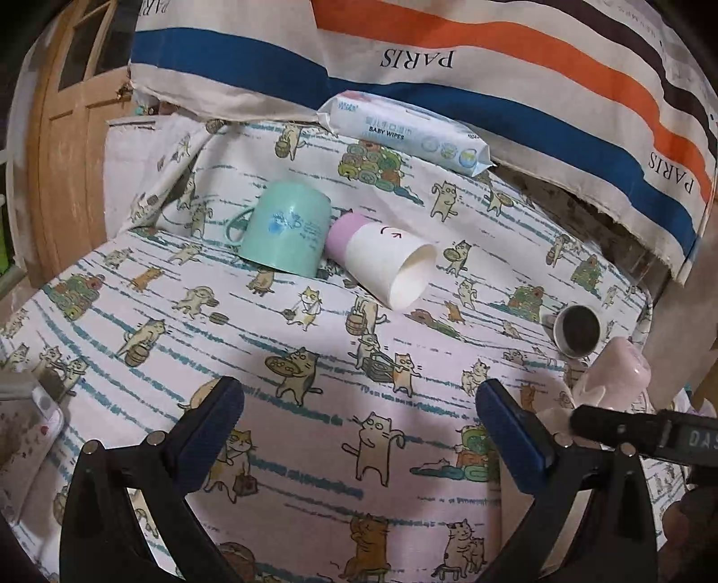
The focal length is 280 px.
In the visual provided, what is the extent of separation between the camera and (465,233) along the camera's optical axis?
1.090 ft

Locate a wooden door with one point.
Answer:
(67, 112)

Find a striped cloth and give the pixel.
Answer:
[494, 67]

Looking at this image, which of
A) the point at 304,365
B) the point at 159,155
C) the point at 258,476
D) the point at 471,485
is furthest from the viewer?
the point at 159,155

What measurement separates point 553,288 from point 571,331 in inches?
3.30

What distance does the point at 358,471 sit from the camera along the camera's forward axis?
138 mm

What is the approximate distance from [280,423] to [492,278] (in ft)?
1.119

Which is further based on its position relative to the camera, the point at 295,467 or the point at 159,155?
the point at 159,155

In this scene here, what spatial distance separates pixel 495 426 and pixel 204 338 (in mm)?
193

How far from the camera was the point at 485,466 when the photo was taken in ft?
0.511

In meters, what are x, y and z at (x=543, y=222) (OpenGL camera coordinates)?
(0.258, 0.108, -0.310)

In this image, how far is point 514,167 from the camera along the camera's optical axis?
0.340 m

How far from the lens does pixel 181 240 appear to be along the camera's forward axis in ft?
0.910

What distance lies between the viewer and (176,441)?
61 mm

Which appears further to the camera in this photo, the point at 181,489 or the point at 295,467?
the point at 295,467

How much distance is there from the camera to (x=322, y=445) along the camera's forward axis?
14.6 centimetres

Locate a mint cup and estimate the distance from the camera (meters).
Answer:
(285,236), 0.251 meters

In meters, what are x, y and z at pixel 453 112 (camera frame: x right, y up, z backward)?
(0.138, 0.272, -0.315)

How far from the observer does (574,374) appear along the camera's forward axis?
0.280 metres

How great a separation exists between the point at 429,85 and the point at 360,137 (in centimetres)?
16.0

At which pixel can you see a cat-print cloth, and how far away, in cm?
(314, 359), 20.3 cm
